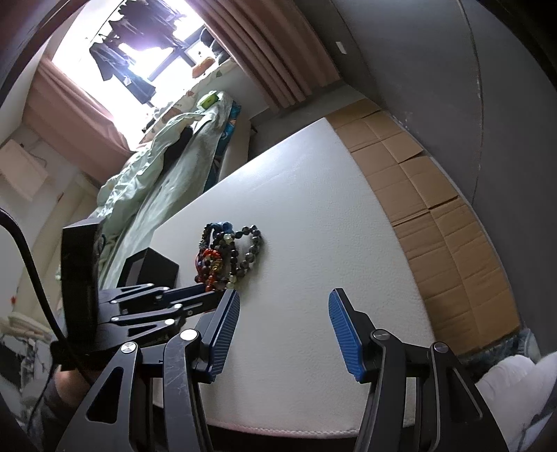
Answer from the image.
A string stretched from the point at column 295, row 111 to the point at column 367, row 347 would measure 170.7 centimeters.
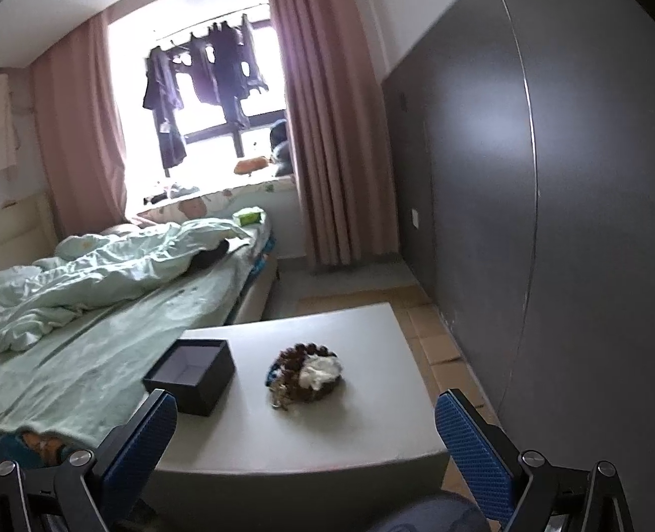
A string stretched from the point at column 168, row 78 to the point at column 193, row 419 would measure 271.6 centimeters.
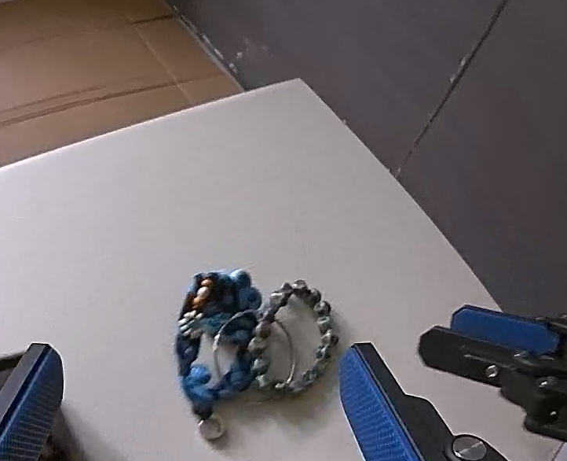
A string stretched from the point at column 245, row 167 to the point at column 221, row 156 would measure 1.9 centimeters.
